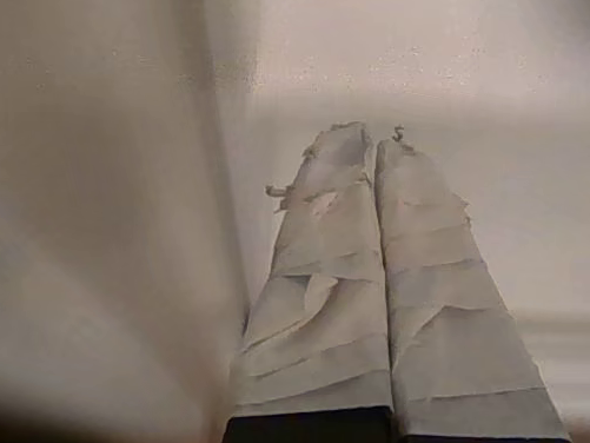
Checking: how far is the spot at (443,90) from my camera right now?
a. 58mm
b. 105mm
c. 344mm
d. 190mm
c. 344mm
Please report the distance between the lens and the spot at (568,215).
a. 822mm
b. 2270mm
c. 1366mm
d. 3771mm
a. 822mm
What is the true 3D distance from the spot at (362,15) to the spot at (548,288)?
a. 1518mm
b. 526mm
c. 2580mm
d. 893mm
b. 526mm
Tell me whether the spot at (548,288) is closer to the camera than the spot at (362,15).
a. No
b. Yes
a. No
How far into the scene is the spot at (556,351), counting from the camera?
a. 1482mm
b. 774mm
b. 774mm
